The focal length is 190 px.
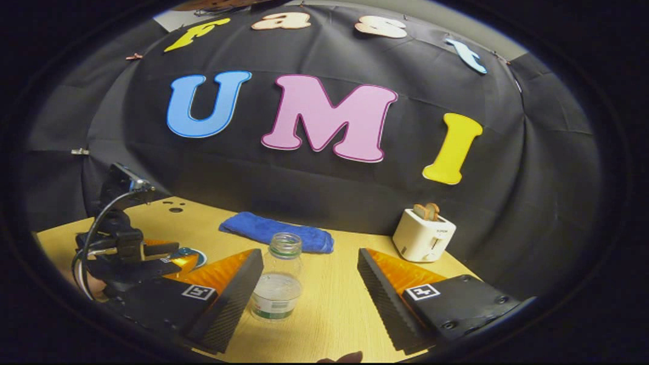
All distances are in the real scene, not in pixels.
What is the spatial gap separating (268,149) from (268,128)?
0.079 m

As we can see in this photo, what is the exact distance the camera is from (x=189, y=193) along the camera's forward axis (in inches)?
24.45

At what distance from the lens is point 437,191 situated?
2.021ft

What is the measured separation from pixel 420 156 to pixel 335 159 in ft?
1.014

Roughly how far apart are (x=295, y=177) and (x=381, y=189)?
30.1 centimetres

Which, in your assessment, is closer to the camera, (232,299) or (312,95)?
(232,299)

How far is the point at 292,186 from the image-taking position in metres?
0.625

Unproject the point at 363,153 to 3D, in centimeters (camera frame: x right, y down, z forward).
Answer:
(12.7, -10.7, 58.1)

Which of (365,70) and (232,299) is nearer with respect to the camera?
(232,299)

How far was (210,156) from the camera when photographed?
58.3 centimetres

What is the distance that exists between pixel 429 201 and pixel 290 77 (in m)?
0.707

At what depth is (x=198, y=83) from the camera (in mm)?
465

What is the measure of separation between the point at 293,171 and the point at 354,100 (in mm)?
333

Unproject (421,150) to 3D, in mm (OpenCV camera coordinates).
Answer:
(342, -129, 569)

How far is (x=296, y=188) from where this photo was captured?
62.8 centimetres

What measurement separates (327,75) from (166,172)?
2.375 feet

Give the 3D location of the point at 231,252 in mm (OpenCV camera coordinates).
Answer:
(-253, 217, 424)

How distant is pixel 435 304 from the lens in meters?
0.050

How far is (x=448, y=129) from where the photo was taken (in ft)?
1.716

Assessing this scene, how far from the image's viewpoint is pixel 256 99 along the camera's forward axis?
51.8cm

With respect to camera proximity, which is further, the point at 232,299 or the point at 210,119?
the point at 210,119
